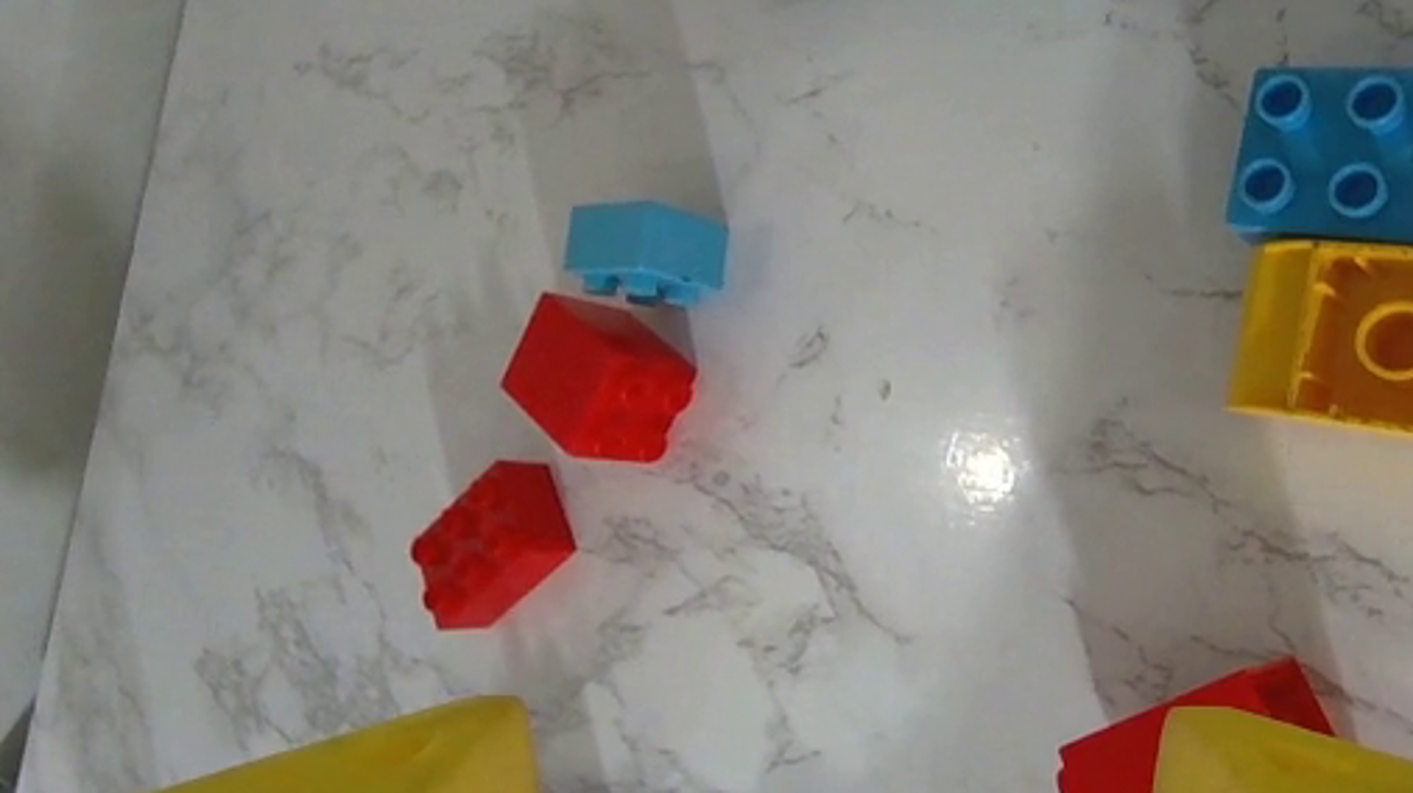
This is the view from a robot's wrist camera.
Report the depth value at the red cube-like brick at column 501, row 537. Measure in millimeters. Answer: 317mm or so.
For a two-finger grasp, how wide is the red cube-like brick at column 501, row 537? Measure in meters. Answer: About 0.035m, judging by the image.
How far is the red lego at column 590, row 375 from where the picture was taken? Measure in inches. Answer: Maybe 11.4in.
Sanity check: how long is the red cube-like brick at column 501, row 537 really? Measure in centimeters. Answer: Maybe 5.2cm.
